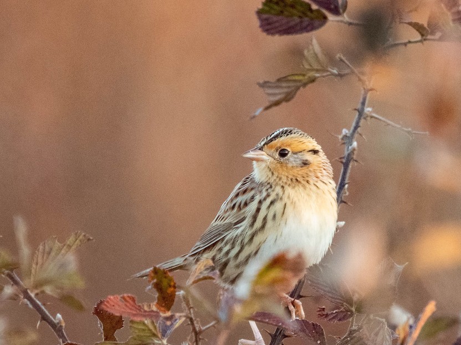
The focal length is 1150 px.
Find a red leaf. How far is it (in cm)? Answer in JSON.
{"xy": [128, 308], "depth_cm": 32.3}
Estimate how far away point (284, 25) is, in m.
0.371
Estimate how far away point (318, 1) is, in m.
0.371
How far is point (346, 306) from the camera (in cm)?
36.4
